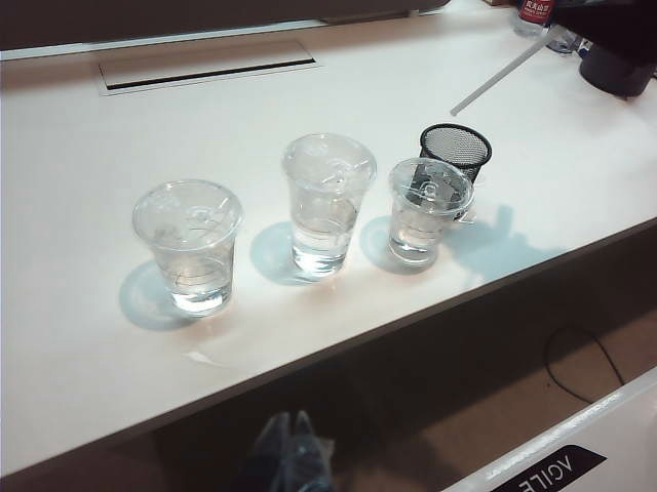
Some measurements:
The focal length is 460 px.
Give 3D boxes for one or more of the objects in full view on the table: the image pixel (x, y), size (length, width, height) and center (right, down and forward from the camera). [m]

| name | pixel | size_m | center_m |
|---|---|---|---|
| clear plastic cup | [190, 228] | [0.088, 0.079, 0.127] | [-0.133, 0.012, 0.473] |
| clear plastic cup | [330, 175] | [0.087, 0.078, 0.150] | [-0.006, -0.035, 0.517] |

